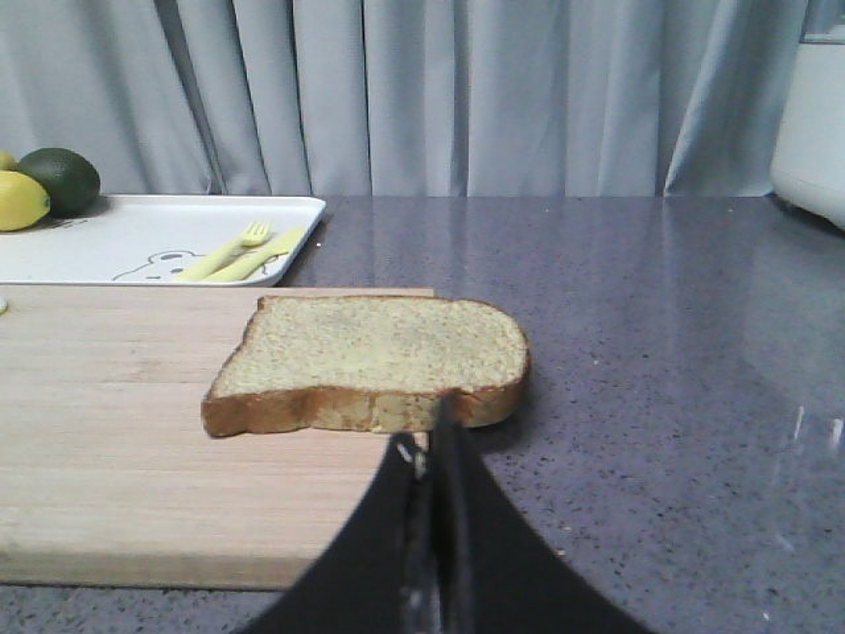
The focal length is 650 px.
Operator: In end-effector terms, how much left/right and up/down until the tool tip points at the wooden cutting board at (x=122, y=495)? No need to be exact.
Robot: 4 inches to the left; 3 inches down
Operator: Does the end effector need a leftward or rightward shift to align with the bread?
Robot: left
